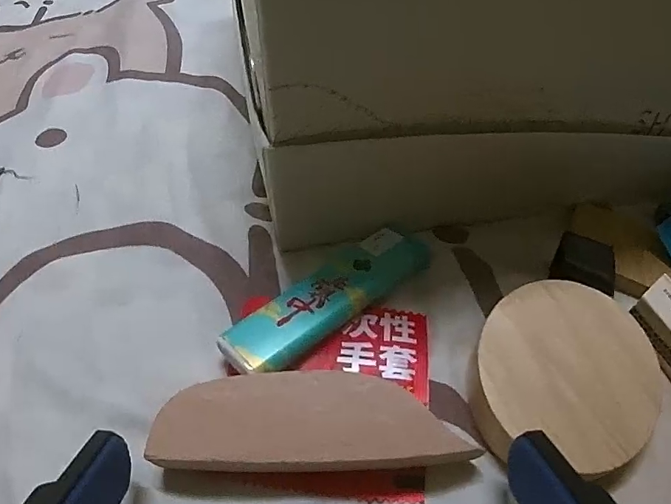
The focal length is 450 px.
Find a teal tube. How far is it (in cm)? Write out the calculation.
Position in the image: (325, 301)
Edges: (306, 276), (343, 325)
Span in the image = √((343 - 306)² + (325 - 276)²) = 61 px
Real span ≈ 2.0 cm
Distance = focal length · real span / span in the image = 450 · 2.0 / 61 = 14.8 cm
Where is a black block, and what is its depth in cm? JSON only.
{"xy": [585, 257], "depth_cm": 13.7}
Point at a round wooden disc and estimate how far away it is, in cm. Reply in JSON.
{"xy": [565, 375], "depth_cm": 11.8}
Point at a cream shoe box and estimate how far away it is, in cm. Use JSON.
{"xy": [503, 65], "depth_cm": 11.7}
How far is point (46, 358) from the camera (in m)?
0.141
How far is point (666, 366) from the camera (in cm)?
12.7
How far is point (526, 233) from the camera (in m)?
0.170
